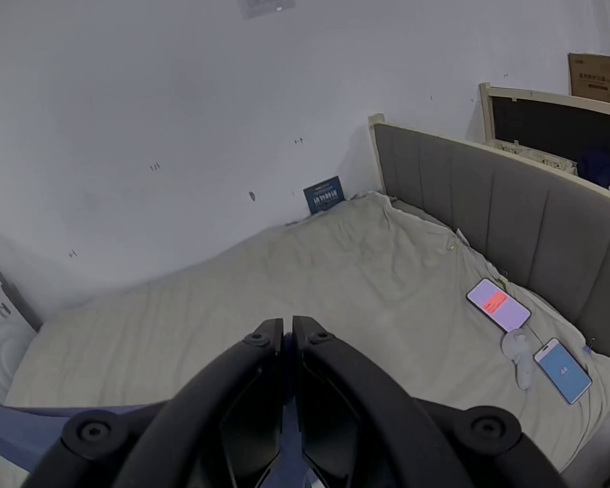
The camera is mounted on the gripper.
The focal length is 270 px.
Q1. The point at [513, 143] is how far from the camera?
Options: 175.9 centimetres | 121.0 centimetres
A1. 121.0 centimetres

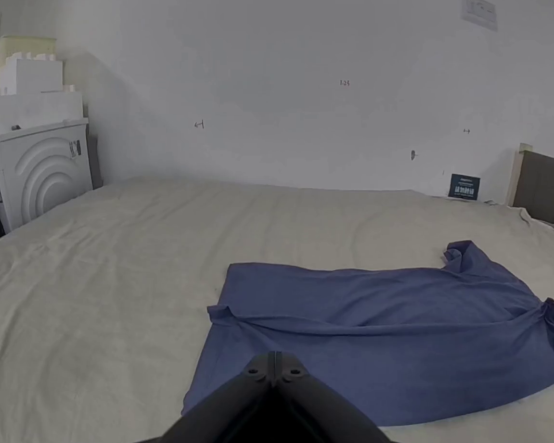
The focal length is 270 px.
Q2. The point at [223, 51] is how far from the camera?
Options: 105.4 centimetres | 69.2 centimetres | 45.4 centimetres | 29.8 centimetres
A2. 105.4 centimetres

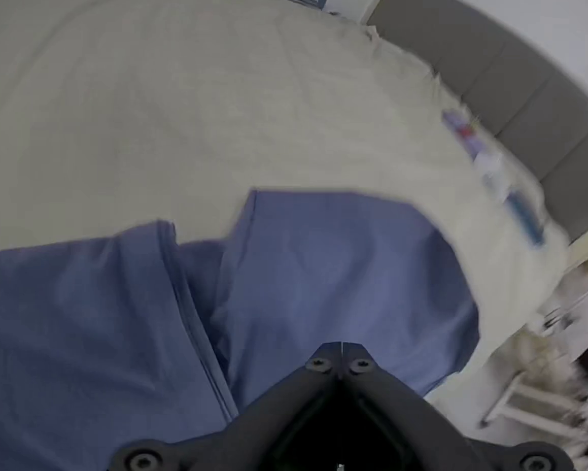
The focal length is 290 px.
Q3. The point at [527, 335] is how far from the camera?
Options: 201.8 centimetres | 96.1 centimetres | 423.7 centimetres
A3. 96.1 centimetres

